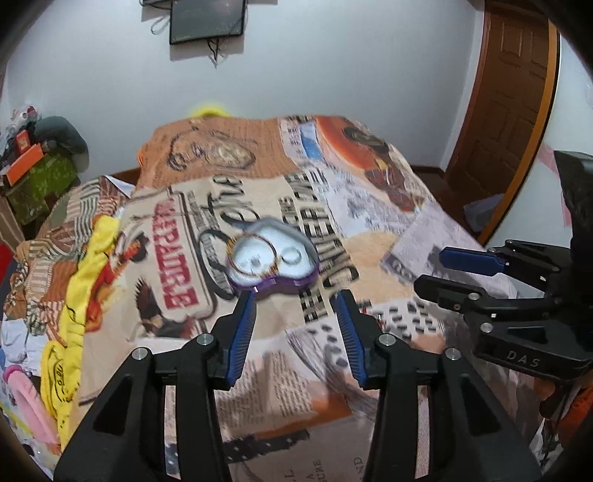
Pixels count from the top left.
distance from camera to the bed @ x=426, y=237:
33.9 cm
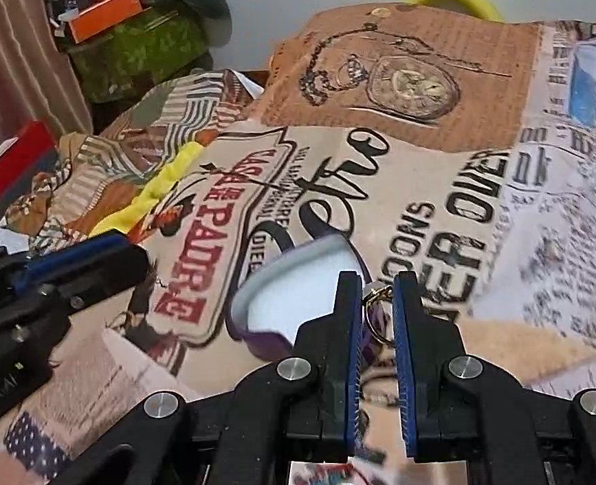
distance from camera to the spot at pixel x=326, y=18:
65.5 cm
